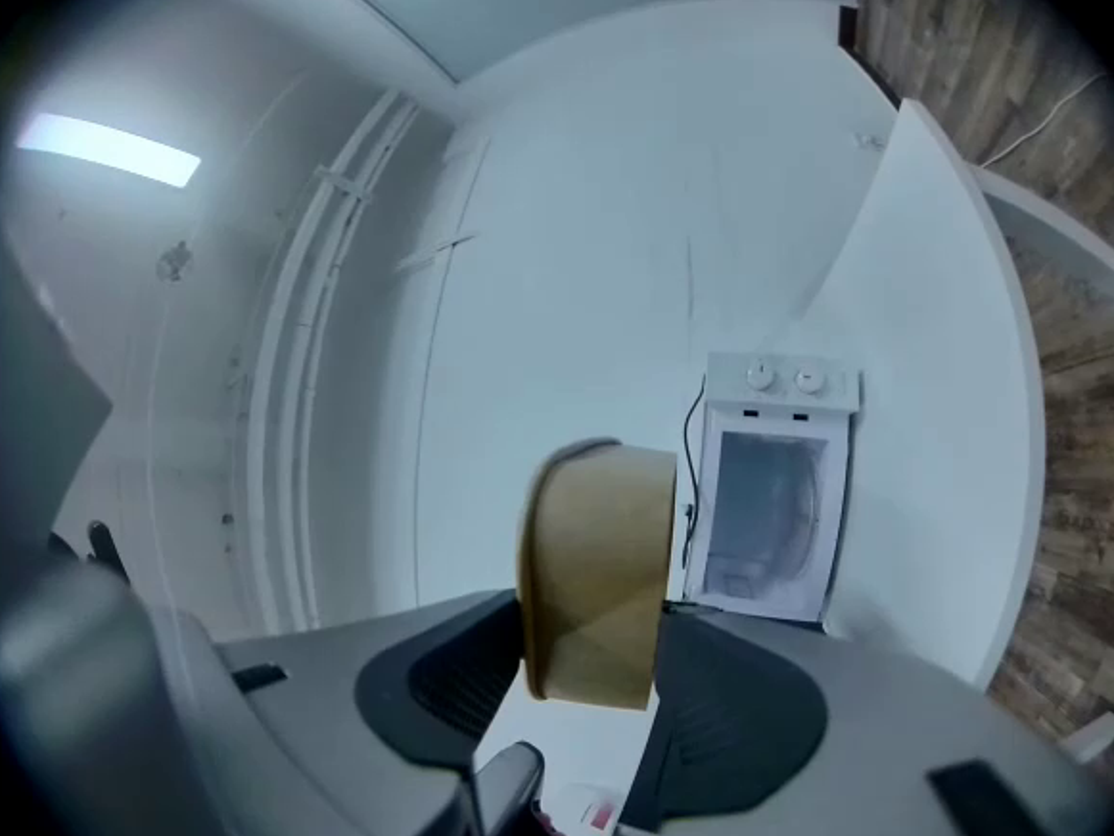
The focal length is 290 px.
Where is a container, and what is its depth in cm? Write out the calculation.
Position in the image: (593, 570)
Edge pixels: (517, 562), (666, 581)
Apparent size = √((666 − 517)² + (581 − 562)²) = 150 px
Real size ≈ 4.7 cm
Distance from the camera = focal length × real size / apparent size = 290 × 4.7 / 150 = 9.1 cm
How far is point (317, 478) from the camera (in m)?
1.33
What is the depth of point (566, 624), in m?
0.09
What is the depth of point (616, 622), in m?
0.09
